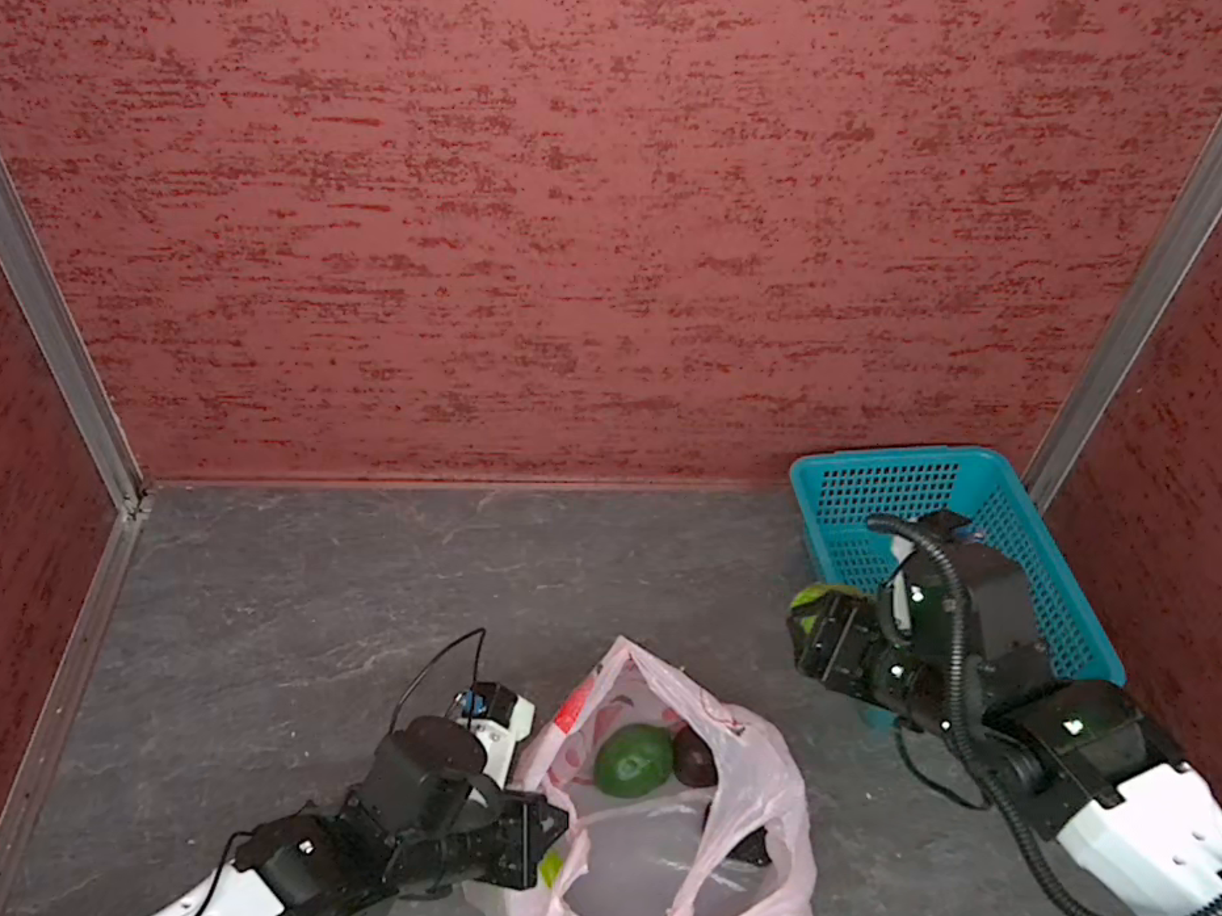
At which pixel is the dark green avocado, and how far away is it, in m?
(633, 760), 0.927 m
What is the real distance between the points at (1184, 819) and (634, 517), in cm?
79.4
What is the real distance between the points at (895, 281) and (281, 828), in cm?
85.7
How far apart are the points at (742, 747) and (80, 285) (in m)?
0.856
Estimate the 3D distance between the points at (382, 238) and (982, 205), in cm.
61.7
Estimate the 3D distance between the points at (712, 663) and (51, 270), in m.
0.843
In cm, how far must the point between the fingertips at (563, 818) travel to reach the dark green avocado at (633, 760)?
16.1
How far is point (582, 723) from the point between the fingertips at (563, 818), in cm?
8.4
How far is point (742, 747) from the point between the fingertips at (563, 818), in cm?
16.0
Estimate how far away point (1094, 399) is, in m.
1.138
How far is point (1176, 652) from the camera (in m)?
1.008
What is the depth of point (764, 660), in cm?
107.6
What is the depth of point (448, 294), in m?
1.045
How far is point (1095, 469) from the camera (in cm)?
118.0
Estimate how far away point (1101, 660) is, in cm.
95.7
